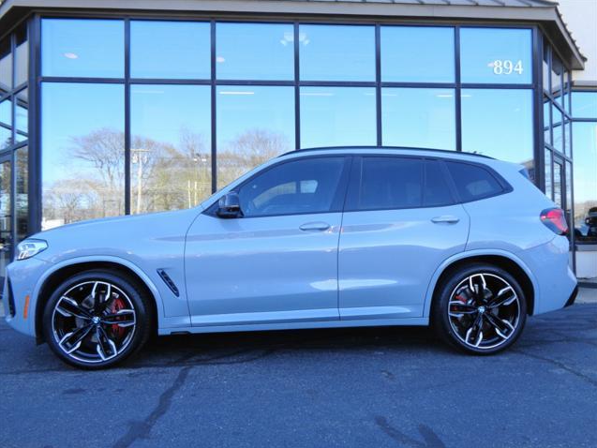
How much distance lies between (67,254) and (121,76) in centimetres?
514

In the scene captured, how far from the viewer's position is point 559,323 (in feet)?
18.5

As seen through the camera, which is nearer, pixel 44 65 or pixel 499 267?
pixel 499 267

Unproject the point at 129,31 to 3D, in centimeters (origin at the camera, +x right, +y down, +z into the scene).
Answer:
(-280, -319, 800)

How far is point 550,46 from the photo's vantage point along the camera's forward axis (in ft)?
30.8

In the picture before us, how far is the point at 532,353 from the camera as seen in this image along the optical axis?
433 cm

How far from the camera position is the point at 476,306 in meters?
4.15

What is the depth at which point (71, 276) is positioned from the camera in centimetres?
388

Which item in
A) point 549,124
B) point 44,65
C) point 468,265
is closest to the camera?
point 468,265

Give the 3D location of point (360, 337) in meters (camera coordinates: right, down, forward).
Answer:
(0.63, 1.15, 4.88)

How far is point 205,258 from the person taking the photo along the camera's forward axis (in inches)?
152

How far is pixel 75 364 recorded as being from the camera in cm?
380

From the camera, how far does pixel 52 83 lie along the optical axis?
789cm

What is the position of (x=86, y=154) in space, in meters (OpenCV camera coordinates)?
(-3.53, -1.16, 8.05)

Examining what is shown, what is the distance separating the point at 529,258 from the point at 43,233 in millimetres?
4085

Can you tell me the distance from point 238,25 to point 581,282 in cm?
789

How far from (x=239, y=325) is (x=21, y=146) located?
6417mm

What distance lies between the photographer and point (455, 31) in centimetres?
853

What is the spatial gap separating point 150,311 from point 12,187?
19.8ft

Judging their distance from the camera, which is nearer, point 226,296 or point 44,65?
point 226,296

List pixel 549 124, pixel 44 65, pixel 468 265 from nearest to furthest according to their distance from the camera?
pixel 468 265 < pixel 44 65 < pixel 549 124

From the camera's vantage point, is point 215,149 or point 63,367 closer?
point 63,367

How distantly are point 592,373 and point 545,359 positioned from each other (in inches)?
15.5
